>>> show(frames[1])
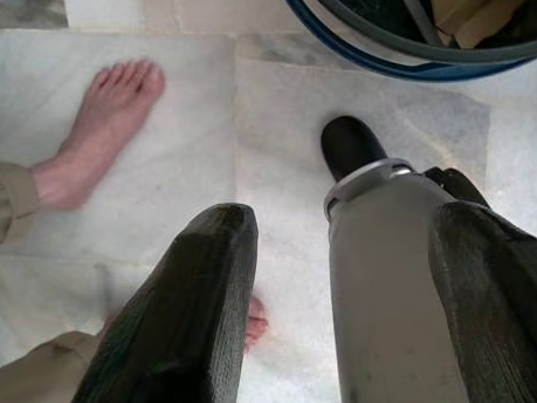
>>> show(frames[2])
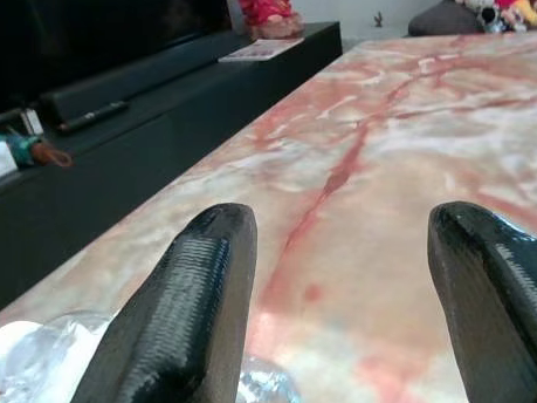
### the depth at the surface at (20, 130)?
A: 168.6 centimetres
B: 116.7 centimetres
B

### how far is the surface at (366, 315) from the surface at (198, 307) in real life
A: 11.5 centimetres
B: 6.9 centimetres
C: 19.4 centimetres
C

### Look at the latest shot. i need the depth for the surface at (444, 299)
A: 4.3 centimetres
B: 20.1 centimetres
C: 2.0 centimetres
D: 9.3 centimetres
D

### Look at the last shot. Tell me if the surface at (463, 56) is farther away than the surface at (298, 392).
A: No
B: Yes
B

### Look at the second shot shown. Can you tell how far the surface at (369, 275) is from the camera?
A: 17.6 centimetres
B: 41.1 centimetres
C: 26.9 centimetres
C

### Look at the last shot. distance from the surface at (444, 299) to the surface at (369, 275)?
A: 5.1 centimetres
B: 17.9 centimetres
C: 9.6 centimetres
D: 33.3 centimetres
B

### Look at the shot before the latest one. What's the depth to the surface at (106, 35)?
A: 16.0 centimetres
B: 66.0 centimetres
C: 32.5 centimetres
B

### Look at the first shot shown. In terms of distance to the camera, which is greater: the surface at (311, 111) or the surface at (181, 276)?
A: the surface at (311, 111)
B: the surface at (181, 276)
A

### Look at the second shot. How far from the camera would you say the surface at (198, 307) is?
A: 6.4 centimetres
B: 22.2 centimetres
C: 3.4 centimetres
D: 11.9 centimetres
A

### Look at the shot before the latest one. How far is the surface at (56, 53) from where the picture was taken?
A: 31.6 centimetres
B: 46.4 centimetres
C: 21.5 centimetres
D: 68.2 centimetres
D

